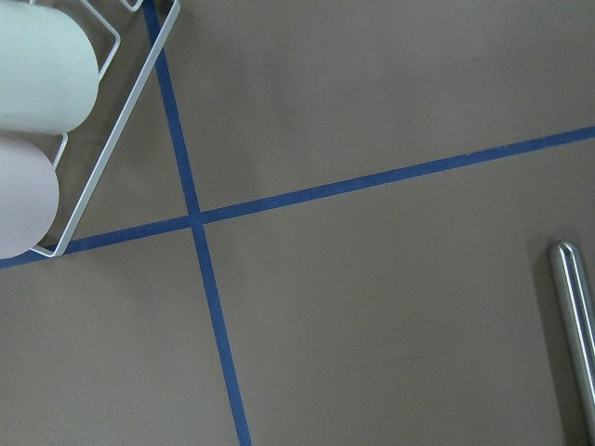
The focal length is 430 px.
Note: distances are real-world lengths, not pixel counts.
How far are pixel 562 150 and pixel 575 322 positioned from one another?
0.482 feet

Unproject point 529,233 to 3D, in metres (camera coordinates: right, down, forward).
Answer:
(0.198, 0.007, 0.370)

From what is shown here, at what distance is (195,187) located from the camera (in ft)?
1.164

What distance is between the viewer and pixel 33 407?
0.349 metres

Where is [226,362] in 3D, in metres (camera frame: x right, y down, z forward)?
(-0.059, 0.113, 0.357)

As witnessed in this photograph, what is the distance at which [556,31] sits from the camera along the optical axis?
37.0 centimetres

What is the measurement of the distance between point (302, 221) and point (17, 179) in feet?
0.660

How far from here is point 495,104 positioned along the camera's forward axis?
367 mm

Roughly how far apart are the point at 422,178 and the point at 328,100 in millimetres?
102

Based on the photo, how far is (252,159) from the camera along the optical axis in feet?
1.171

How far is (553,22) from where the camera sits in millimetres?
370

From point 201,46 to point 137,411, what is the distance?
303 millimetres

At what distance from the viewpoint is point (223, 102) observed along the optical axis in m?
0.355

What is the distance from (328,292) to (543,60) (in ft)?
0.887

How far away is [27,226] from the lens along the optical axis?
0.251 m

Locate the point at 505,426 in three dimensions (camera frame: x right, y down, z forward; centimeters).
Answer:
(17.8, 17.3, 37.0)

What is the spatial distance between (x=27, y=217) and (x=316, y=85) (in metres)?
0.232

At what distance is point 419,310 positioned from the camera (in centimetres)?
36.5
